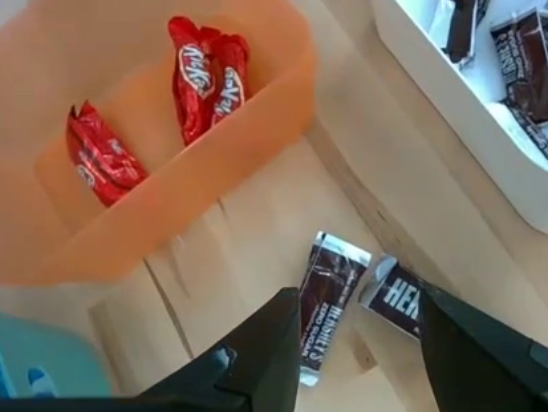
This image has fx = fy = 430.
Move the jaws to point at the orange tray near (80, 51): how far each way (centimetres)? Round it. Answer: left 15; up 7
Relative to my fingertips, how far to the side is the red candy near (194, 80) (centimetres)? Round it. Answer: left 9
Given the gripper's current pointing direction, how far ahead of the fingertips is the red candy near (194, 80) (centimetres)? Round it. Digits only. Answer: 16
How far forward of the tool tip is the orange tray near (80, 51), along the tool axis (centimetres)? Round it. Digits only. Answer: 17
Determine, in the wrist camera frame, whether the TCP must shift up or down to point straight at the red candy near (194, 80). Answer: up
